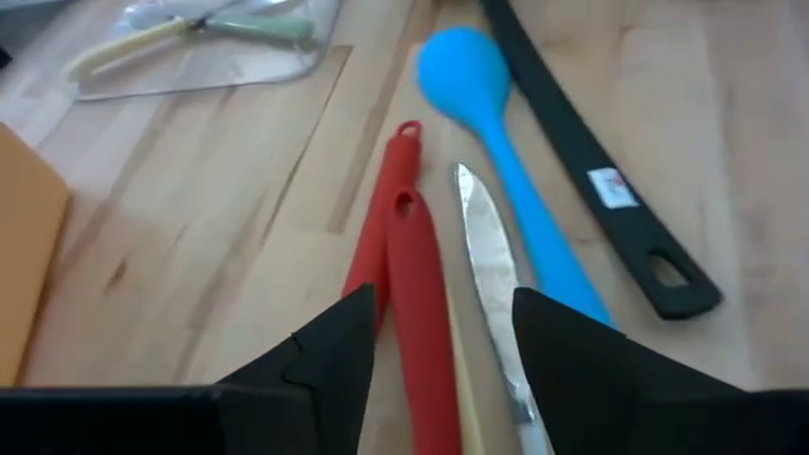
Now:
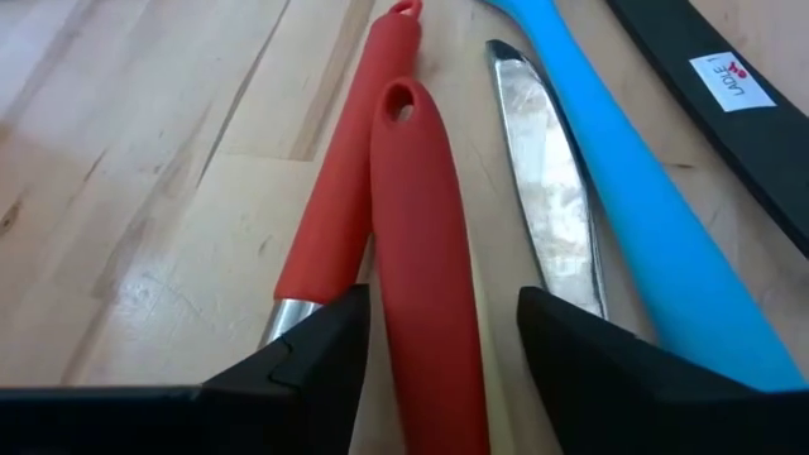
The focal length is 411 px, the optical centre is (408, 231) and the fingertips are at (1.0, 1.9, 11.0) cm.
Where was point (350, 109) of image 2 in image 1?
[373, 204]
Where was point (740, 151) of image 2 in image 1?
[615, 234]
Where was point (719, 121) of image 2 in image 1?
[604, 215]
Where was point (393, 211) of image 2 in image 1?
[402, 279]
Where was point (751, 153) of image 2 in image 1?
[622, 236]
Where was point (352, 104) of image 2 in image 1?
[374, 200]
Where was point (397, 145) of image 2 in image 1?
[403, 233]
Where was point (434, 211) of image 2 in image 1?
[422, 282]
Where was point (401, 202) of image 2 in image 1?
[406, 273]
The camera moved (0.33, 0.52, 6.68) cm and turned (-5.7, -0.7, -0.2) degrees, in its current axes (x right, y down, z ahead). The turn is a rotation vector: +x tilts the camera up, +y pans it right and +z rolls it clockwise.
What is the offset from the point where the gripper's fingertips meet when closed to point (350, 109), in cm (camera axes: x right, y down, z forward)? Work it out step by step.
Same point in image 1: (373, 204)
Lens distortion: small
Corrected for the turn = (373, 204) rotated by (5.7, 0.7, 0.2) degrees = (378, 162)
Disparity in y = 162 - 109 = 53 px
Pixels from centre = 162 - 231 = -69 px
Depth = (focal length · move down - pixels from centre · move ahead) / disparity = (411 · 0.52 - (-69) · 6.68) / 53 = (213.72 - (-460.92)) / 53 = 674.64 / 53 = 12.7 cm
Right of the camera = (x - centre x) · depth / focal length = (350 - 408) · 12.7 / 411 = -1.8 cm
Down from the camera = (y - centre y) · depth / focal length = (109 - 231) · 12.7 / 411 = -3.8 cm
Offset = (right, down, depth) - fingertips = (-1.8, -3.8, 12.7) - (1.0, 1.9, 11.0) = (-2.8, -5.7, 1.7) cm
Between the fingers? no
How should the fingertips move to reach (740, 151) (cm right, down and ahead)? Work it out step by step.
Same point in image 1: (615, 234)
Lens distortion: small
Corrected for the turn = (615, 234) rotated by (5.7, 0.7, 0.2) degrees = (622, 194)
Disparity in x = 622 - 740 = -118 px
Pixels from centre = 622 - 408 = 214 px
Depth = (focal length · move right - pixels from centre · move ahead) / disparity = (411 · 0.33 - 214 · 6.68) / (-118) = (135.63 - 1429.52) / (-118) = -1293.89 / (-118) = 11.0 cm
Right of the camera = (x - centre x) · depth / focal length = (740 - 408) · 11.0 / 411 = 8.9 cm
Down from the camera = (y - centre y) · depth / focal length = (151 - 231) · 11.0 / 411 = -2.1 cm
Offset = (right, down, depth) - fingertips = (8.9, -2.1, 11.0) - (1.0, 1.9, 11.0) = (7.9, -4.0, 0.0) cm
Between the fingers? no
